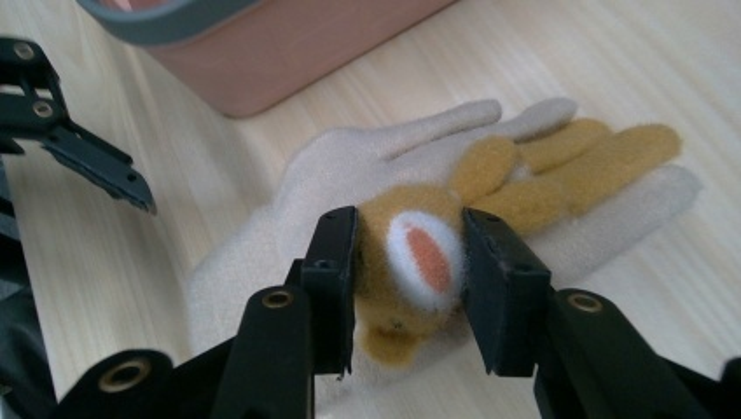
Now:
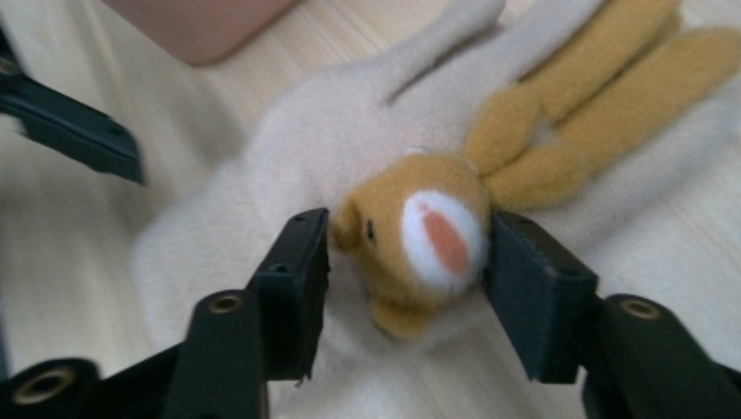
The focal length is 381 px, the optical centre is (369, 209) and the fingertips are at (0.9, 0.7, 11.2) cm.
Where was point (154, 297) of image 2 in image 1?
[198, 322]
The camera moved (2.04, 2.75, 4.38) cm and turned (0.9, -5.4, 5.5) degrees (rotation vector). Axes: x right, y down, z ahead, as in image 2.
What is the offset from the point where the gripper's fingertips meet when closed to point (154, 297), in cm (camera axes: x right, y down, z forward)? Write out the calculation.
In image 1: (198, 322)
Lens distortion: small
Without the rotation = (198, 322) rotated by (-0.9, 5.4, -5.5) degrees = (250, 338)
Disparity in x = 250 - 154 = 96 px
Pixels from centre = 250 - 369 = -119 px
Depth = (focal length * move right - pixels from centre * move ahead) / disparity = (381 * 2.04 - (-119) * 4.38) / 96 = (777.24 - (-521.22)) / 96 = 1298.46 / 96 = 13.5 cm
Right of the camera = (x - centre x) * depth / focal length = (154 - 369) * 13.5 / 381 = -7.6 cm
Down from the camera = (y - centre y) * depth / focal length = (297 - 209) * 13.5 / 381 = 3.1 cm
From the fingertips = (right, down, depth) - fingertips = (-7.6, 3.1, 13.5) - (0.9, 0.7, 11.2) = (-8.5, 2.4, 2.3) cm
Would closing now pinch that exact spot? no
